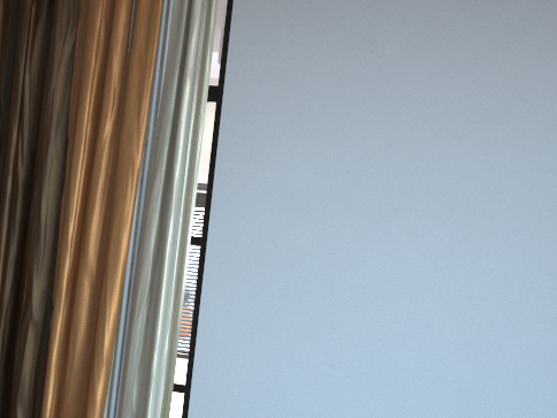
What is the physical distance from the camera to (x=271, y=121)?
10.8 feet

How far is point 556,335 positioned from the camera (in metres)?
3.09

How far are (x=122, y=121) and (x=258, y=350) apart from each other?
850mm

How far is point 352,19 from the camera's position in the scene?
10.7ft

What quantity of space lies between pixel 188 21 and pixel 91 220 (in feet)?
2.33

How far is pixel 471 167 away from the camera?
3.17m

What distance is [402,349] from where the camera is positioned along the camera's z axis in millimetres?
3160

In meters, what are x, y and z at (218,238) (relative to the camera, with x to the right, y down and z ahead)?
(-0.19, 0.10, 3.28)

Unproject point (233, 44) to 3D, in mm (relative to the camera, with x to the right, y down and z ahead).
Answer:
(-149, -529, 3324)

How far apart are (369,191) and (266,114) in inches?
16.2

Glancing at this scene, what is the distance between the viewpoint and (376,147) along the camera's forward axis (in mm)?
3223

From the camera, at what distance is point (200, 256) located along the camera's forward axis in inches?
138

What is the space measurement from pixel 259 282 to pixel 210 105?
27.1 inches

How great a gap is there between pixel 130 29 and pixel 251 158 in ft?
1.90

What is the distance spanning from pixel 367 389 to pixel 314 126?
0.84 metres

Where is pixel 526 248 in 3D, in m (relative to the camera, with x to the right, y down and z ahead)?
(0.73, 0.12, 3.13)

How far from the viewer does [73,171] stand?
3240mm

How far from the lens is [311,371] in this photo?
3.20 metres
